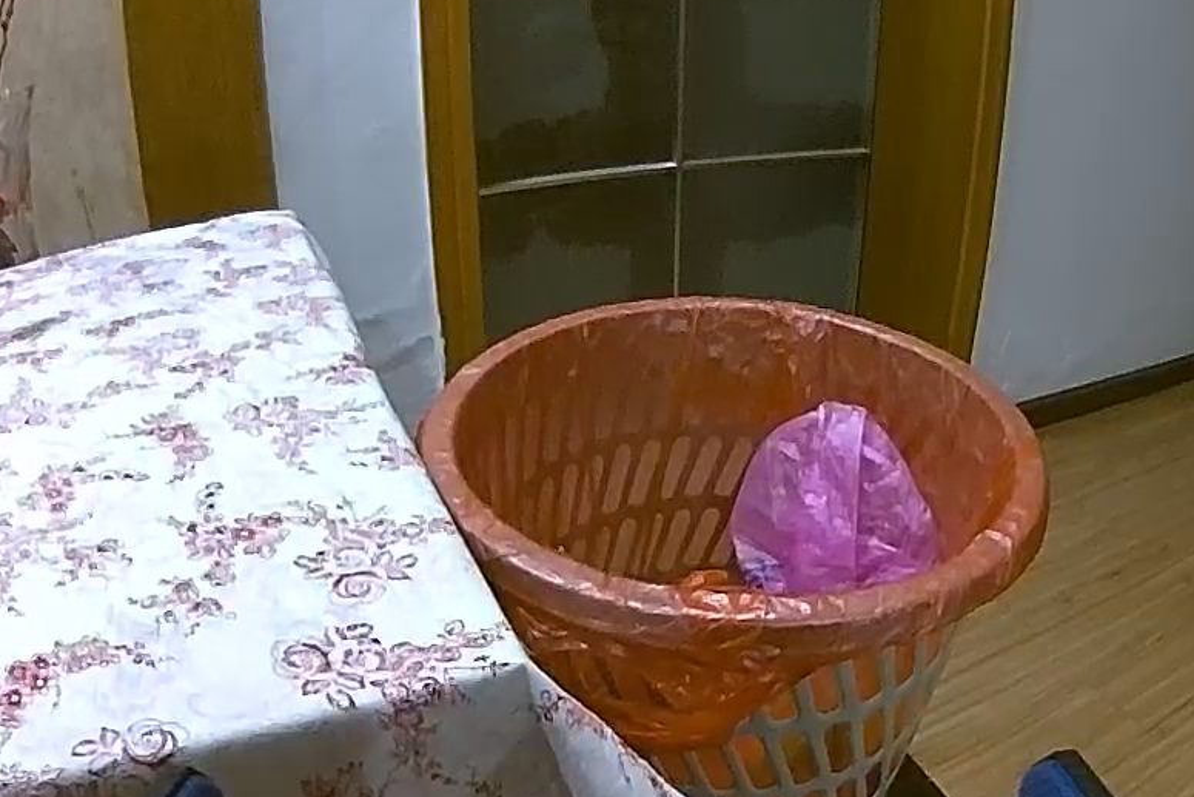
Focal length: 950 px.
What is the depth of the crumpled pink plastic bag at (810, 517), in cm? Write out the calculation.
True span ≈ 11.4 cm
Endpoints: (731, 557), (909, 468)
Span in the image = √((909 - 731)² + (557 - 468)²) = 199 px
Depth = focal length × true span / span in the image = 950 × 11.4 / 199 = 54.4 cm
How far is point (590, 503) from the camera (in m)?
0.559
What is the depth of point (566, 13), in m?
1.413
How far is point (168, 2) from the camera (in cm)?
88.9
